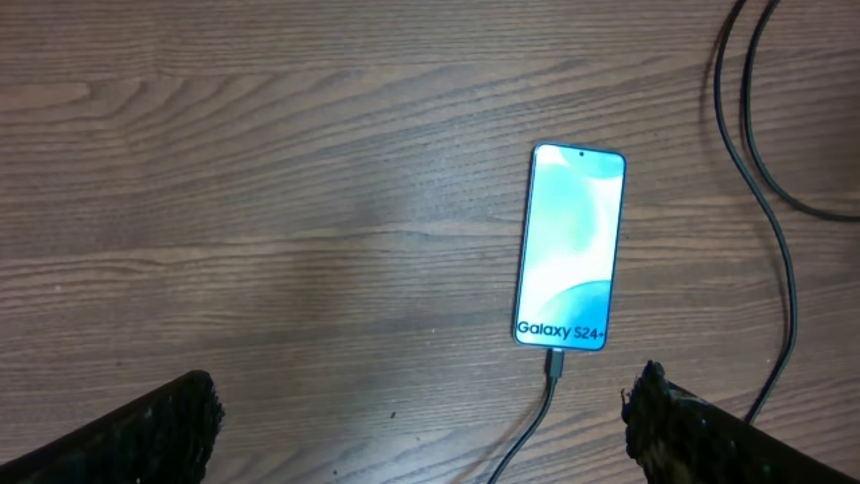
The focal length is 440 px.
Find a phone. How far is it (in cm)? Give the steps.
Location: (578, 174)
Opposite edges: (558, 347), (580, 147)
Size in the image = √((580 − 558)² + (347 − 147)²) = 201 px
Real size ≈ 15.6 cm
Depth = focal length × real size / size in the image = 440 × 15.6 / 201 = 34.1 cm
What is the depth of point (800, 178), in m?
0.37
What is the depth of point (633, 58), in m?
0.35
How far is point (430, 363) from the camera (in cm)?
33.9
